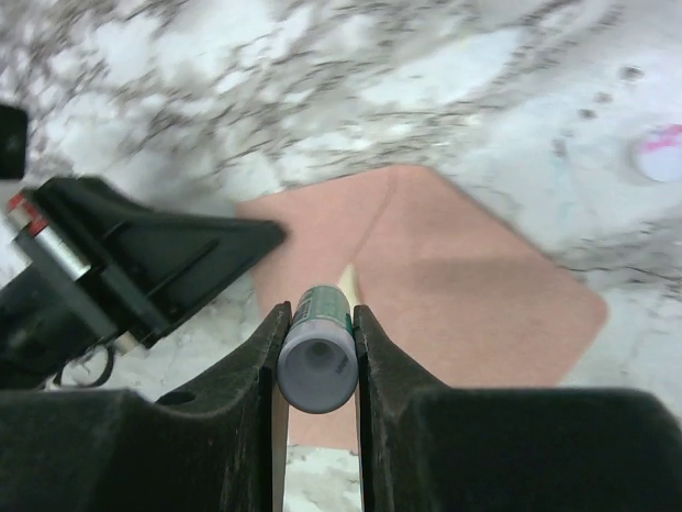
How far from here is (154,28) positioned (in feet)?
0.891

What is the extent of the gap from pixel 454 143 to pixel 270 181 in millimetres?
109

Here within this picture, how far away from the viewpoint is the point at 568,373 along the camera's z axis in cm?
19.8

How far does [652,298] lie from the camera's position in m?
0.176

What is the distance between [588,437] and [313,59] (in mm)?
228

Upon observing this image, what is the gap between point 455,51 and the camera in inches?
7.55

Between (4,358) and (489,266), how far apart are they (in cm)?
25.6

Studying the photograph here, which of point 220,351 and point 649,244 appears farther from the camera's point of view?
point 220,351

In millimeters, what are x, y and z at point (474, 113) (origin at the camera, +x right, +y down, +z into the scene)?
(61, -64, 194)

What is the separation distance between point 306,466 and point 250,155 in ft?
0.686

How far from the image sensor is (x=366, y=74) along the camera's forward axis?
214 mm

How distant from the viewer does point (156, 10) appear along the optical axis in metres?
0.268

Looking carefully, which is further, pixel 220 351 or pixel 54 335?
pixel 220 351

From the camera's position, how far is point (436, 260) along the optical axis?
0.217m

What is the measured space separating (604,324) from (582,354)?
17mm

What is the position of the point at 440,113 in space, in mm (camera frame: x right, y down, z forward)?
(47, -67, 201)

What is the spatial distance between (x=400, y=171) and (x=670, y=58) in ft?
0.374

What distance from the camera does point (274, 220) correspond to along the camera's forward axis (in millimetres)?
259

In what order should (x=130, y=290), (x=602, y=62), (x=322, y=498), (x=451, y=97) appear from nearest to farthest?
(x=602, y=62) → (x=451, y=97) → (x=130, y=290) → (x=322, y=498)

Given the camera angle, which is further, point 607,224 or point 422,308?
point 422,308

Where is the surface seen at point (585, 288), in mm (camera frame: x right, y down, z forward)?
(108, 14, 187)

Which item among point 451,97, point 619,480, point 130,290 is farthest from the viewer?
point 130,290

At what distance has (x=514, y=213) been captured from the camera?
19.5 centimetres
